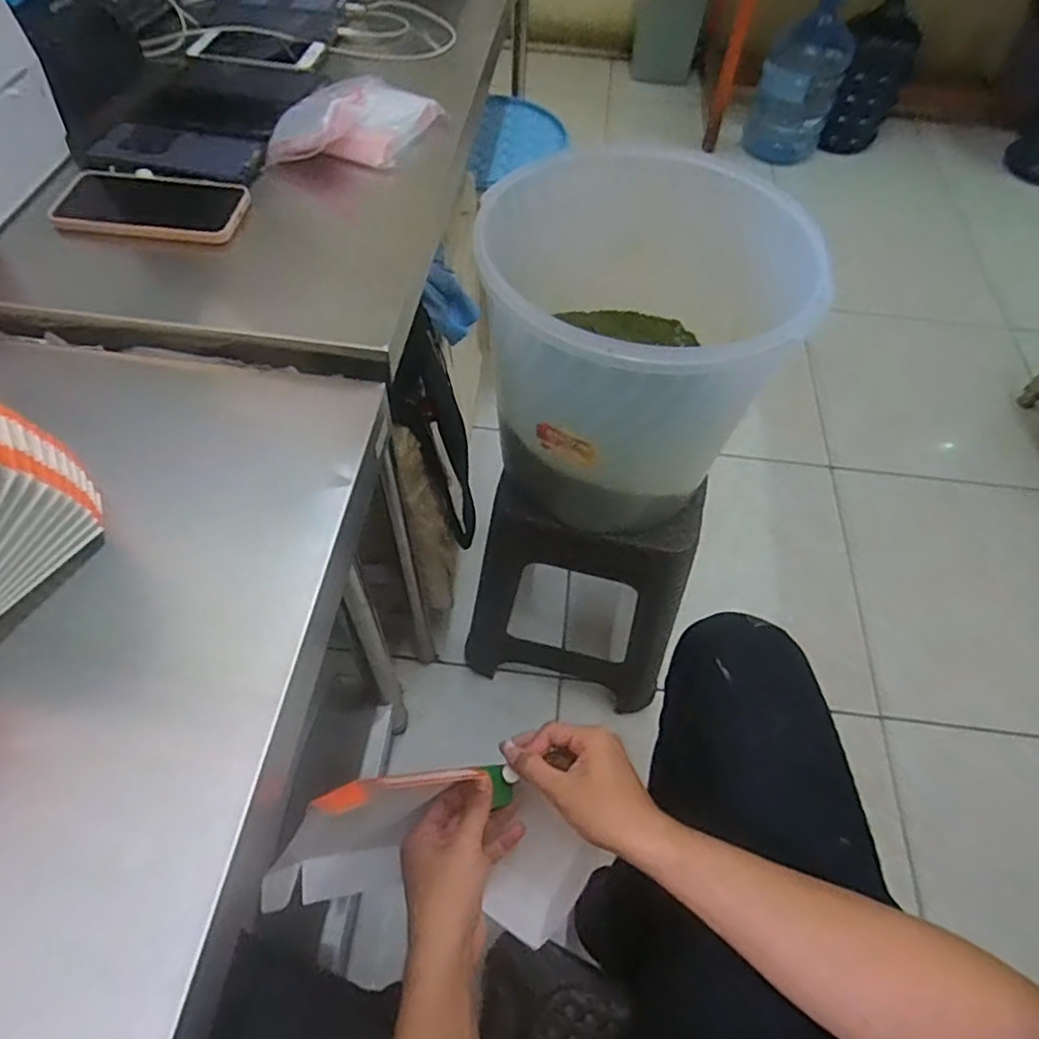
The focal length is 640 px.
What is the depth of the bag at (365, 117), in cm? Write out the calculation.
Opposite edges: (279, 119), (430, 126)
Real size ≈ 15.9 cm
Size in pixels = √((430 − 279)² + (126 − 119)²) = 151 px
Depth = focal length × real size ÷ size in pixels = 640 × 15.9 ÷ 151 = 67.4 cm
